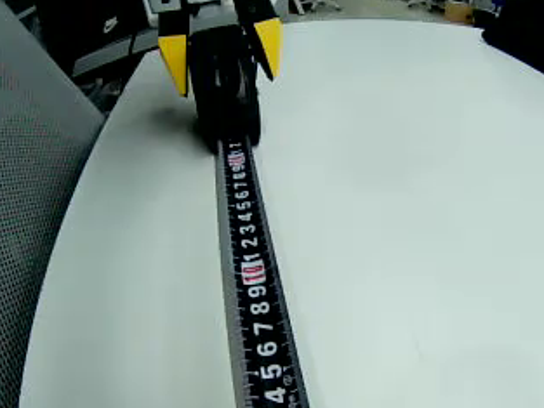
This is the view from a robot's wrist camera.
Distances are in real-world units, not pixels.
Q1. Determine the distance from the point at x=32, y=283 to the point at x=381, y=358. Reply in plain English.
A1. In the real scene, the point at x=32, y=283 and the point at x=381, y=358 are separated by 231 millimeters, point to point.

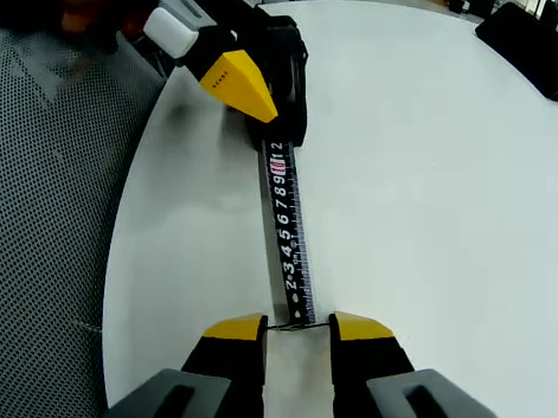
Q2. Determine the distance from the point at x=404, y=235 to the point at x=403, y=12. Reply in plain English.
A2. In the real scene, the point at x=404, y=235 and the point at x=403, y=12 are separated by 487 millimeters, point to point.

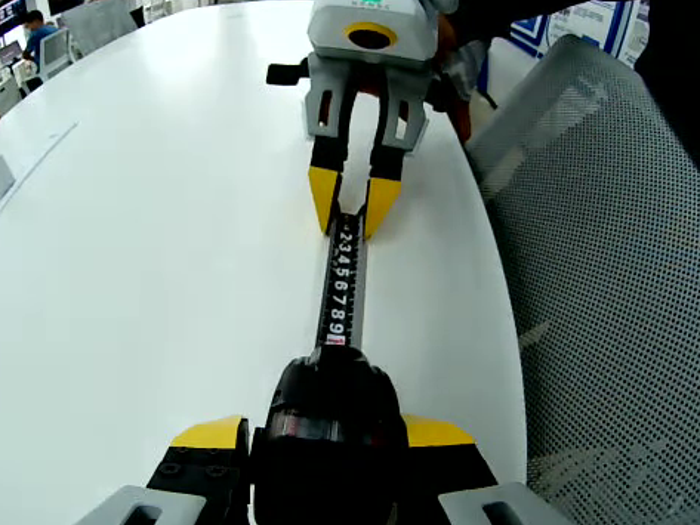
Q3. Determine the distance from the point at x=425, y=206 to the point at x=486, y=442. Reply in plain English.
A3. In the real scene, the point at x=425, y=206 and the point at x=486, y=442 are separated by 195 millimeters, point to point.

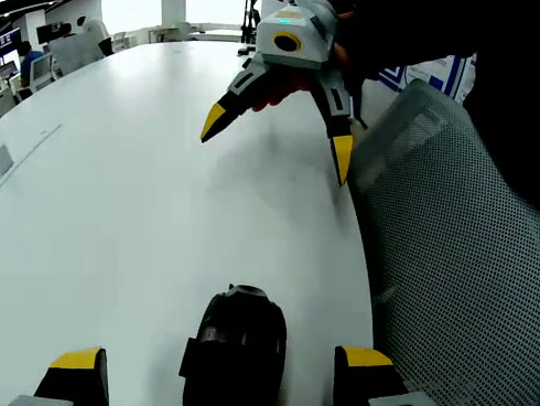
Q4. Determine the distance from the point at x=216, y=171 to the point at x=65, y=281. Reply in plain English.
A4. In the real scene, the point at x=216, y=171 and the point at x=65, y=281 are separated by 220 millimeters, point to point.

